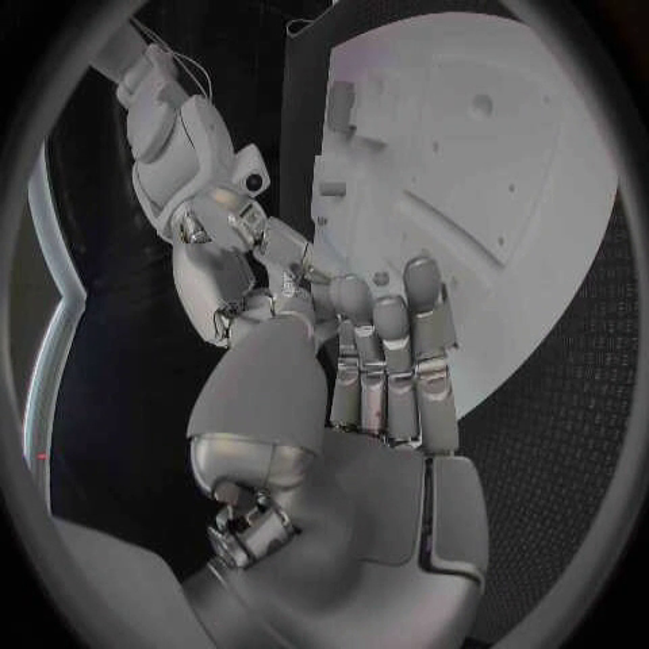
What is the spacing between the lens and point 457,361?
0.147 m

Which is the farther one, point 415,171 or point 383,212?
point 383,212

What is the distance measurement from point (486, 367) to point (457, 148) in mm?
141

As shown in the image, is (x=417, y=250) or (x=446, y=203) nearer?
(x=446, y=203)

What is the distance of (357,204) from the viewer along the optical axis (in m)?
0.225

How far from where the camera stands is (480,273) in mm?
111

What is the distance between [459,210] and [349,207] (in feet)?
0.524

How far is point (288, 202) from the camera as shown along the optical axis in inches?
22.03

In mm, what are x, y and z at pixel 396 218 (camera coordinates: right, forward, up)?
(73, 176, 90)

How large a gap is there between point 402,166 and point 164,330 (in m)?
1.256

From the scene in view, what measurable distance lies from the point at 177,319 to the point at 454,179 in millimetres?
1274

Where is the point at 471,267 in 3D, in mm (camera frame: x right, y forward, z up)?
(112, 117, 36)

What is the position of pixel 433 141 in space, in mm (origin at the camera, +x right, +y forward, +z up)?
(87, 109, 122)

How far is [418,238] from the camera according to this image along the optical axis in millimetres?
157

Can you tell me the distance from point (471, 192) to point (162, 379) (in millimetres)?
1114

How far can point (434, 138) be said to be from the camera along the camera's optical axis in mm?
107

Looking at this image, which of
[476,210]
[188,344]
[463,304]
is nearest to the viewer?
[476,210]

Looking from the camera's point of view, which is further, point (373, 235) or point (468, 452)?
point (373, 235)

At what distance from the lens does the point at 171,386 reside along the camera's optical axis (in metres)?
0.666

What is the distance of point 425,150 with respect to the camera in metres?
0.119

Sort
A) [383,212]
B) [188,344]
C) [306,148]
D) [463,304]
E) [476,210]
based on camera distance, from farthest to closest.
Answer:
[188,344], [306,148], [383,212], [463,304], [476,210]

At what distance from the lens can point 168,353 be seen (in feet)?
2.495
